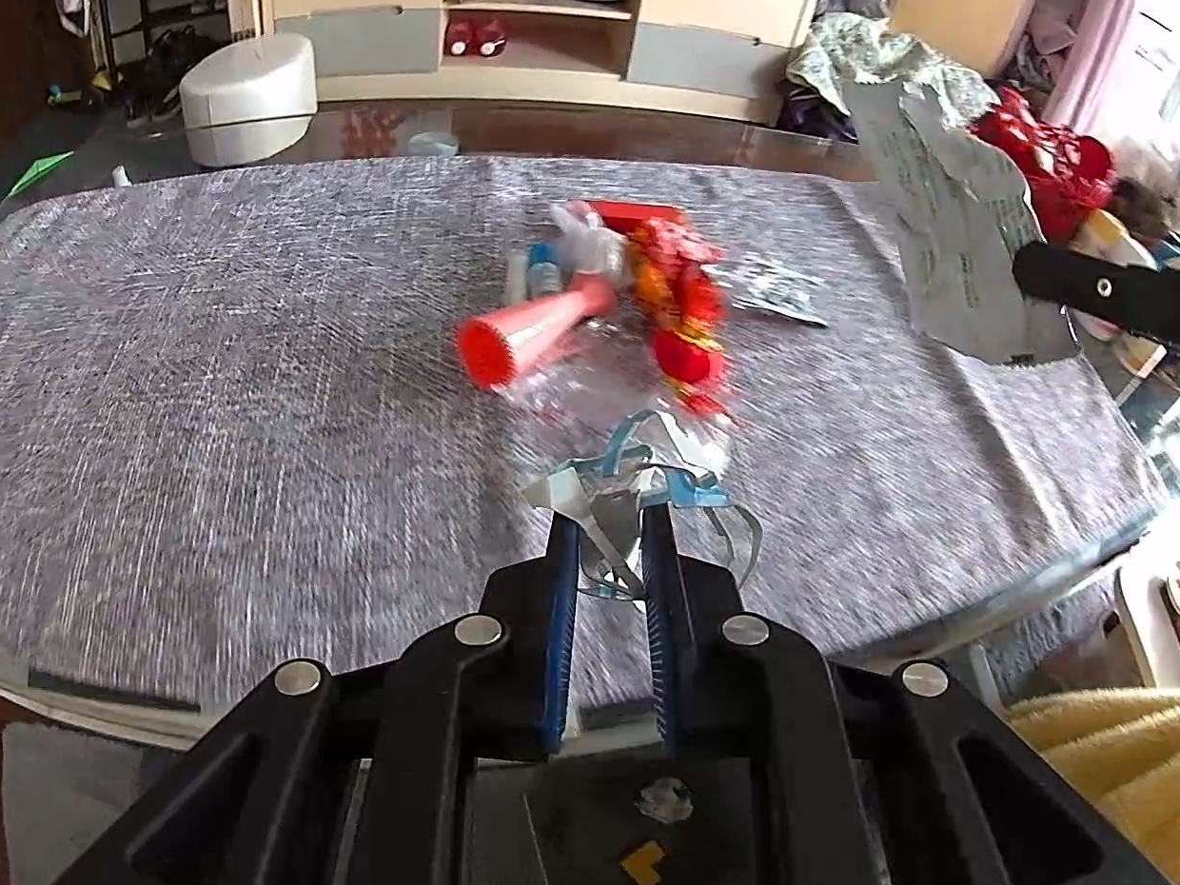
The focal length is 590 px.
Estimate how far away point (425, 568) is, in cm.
22.1
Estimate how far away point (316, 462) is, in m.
0.243
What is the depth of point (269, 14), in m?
1.103
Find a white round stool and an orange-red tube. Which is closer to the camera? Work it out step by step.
White round stool: pixel (251, 92), depth ≈ 90.6 cm
Orange-red tube: pixel (532, 335), depth ≈ 27.1 cm
Depths: 27.1 < 90.6
Closer to the camera: orange-red tube
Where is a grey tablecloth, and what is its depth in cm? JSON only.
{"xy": [185, 349], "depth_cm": 26.9}
